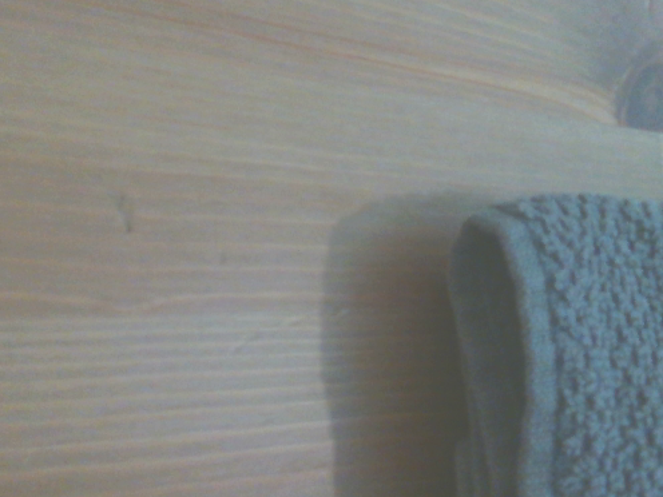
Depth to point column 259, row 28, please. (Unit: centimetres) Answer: 16.3 centimetres
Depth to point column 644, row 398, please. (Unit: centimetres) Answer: 16.0 centimetres
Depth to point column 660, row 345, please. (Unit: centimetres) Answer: 16.5 centimetres
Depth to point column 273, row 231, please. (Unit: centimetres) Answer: 15.9 centimetres
